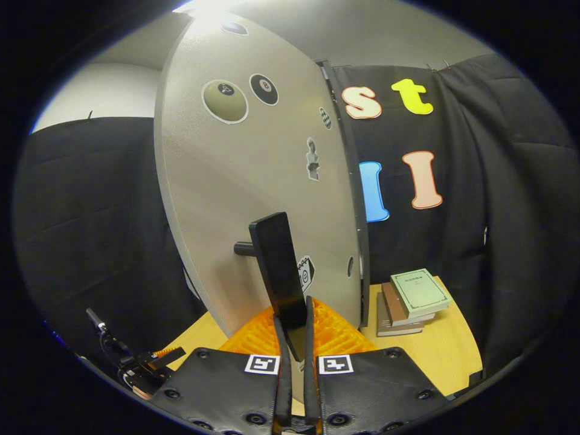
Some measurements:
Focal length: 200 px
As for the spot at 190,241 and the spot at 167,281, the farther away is the spot at 167,281.
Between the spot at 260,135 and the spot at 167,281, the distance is 1051 mm.
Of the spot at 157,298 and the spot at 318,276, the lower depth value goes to the spot at 318,276.
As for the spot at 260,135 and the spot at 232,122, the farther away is the spot at 260,135.
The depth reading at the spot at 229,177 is 127 mm.
